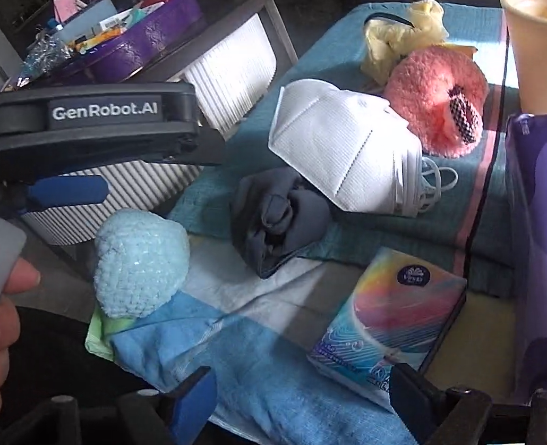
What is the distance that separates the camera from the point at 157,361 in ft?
0.761

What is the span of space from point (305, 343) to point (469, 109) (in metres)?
0.190

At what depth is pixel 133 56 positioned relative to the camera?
1.563ft

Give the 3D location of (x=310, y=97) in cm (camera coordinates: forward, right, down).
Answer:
(26.2, 2.4, -8.6)

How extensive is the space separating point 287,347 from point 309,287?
4.0cm

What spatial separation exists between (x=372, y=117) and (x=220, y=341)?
167mm

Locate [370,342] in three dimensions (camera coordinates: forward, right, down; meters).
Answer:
(0.174, 0.045, 0.055)

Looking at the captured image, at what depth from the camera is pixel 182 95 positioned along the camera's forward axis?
0.398 ft

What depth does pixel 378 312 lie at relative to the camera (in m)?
0.182

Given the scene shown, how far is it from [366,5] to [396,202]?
0.433 metres

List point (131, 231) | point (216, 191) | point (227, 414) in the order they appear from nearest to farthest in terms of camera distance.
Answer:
1. point (227, 414)
2. point (131, 231)
3. point (216, 191)

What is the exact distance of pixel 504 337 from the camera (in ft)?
0.552

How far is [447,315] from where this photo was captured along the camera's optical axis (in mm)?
169

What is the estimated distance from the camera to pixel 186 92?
4.81 inches

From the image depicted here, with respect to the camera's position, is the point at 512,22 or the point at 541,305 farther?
the point at 512,22

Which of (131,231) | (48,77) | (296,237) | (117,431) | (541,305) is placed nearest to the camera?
(117,431)

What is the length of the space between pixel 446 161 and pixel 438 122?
28 mm

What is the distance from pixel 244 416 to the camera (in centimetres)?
19.2

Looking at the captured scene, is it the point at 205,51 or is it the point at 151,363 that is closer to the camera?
the point at 151,363

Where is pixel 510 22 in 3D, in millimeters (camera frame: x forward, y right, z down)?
(203, 150, -139)

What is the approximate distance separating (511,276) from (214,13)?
1.947ft

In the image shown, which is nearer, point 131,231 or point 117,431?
point 117,431

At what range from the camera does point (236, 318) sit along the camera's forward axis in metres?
0.233
